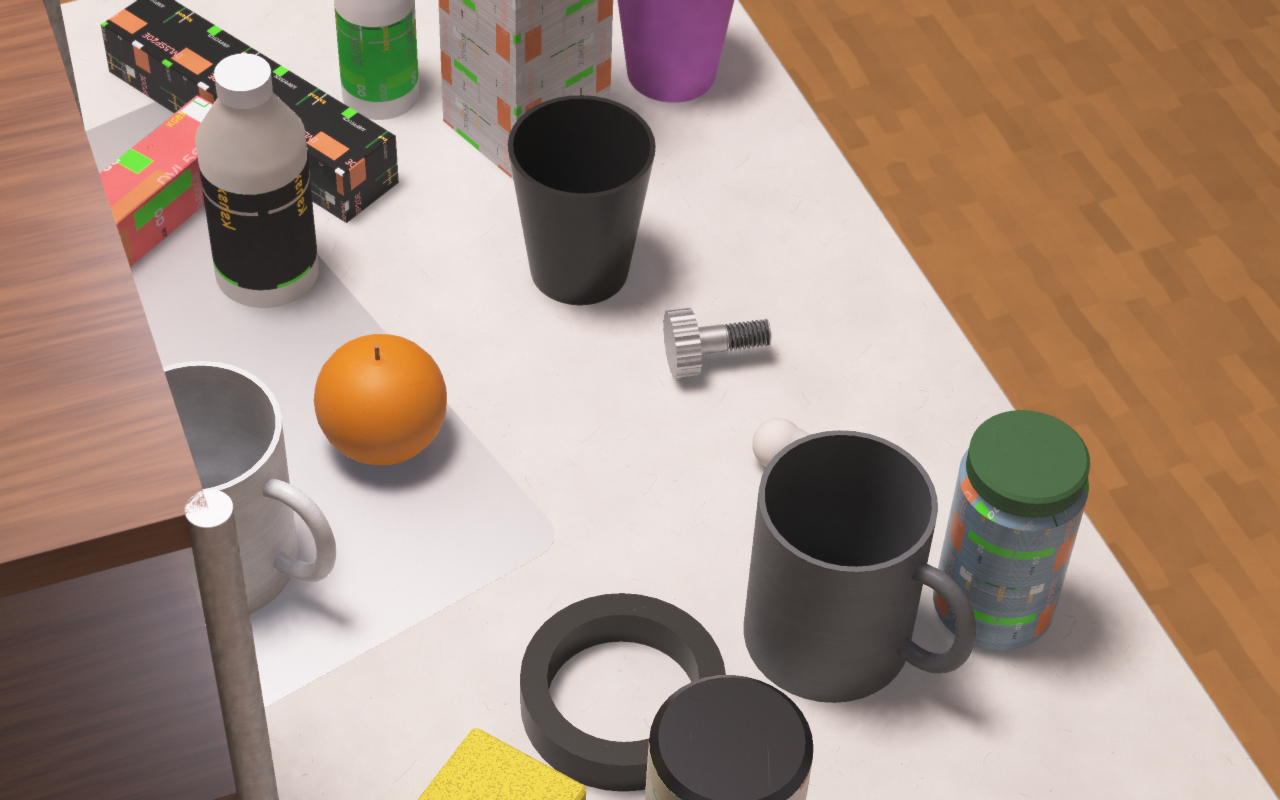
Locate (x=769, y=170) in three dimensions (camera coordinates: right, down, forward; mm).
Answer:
(80, -141, 1464)

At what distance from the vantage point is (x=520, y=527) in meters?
1.279

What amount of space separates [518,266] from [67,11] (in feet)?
1.213

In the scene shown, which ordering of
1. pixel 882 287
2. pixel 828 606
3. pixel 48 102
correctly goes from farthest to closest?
pixel 882 287 > pixel 828 606 > pixel 48 102

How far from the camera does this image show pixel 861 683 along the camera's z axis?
3.948ft

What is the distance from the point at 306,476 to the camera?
1.296 metres

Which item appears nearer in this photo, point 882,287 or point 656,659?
point 656,659

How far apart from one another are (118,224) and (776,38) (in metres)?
1.516

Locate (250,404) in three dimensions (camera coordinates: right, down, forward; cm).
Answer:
(-19.9, 0.2, 121.7)

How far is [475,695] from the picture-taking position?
120.8 centimetres

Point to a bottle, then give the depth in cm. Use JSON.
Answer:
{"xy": [256, 188], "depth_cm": 130.4}

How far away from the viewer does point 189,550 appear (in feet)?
3.886

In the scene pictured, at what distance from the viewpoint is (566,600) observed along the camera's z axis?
4.096 feet

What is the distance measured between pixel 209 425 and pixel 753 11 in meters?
1.669

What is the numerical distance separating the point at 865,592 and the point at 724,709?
10.6 cm

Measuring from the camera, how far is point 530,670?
1.190 metres

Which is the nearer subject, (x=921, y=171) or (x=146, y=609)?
(x=146, y=609)

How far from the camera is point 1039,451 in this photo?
3.803 feet
